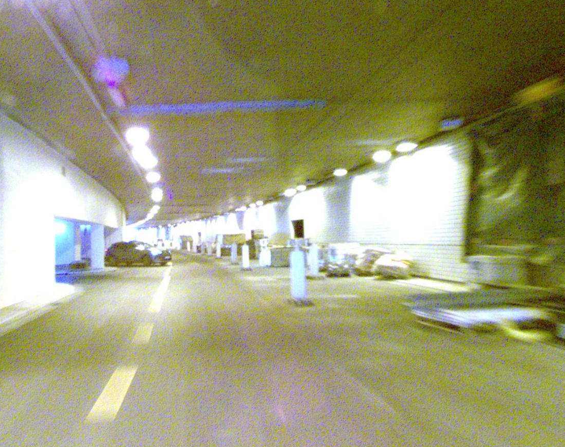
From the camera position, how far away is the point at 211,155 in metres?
15.8

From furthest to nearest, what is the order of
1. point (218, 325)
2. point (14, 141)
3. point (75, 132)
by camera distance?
point (75, 132) → point (14, 141) → point (218, 325)

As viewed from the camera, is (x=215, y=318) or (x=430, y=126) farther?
(x=430, y=126)

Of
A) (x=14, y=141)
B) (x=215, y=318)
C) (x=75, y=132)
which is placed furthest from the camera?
(x=75, y=132)

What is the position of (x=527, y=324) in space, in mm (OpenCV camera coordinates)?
(3503, 1508, 7717)

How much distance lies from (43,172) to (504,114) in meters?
12.0

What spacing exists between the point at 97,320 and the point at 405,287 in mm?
9090

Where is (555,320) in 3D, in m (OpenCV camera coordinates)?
(3.57, 1.33, 7.11)

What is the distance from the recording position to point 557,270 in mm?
10680

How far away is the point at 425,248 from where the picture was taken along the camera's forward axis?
52.5ft

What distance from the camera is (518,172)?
11943mm

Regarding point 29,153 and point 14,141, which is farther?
point 29,153

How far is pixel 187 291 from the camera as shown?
14.3 metres

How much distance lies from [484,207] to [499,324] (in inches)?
242

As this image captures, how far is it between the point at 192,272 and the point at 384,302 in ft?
40.6

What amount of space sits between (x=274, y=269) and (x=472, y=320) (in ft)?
50.6

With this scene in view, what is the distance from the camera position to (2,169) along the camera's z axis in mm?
9433

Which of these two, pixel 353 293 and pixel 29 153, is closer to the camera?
pixel 29 153

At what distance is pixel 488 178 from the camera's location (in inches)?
509

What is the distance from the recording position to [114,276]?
67.5ft

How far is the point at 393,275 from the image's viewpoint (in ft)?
52.3

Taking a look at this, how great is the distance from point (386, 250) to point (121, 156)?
10.4 metres

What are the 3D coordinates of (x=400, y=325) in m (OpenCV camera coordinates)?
(1.97, 1.81, 8.78)
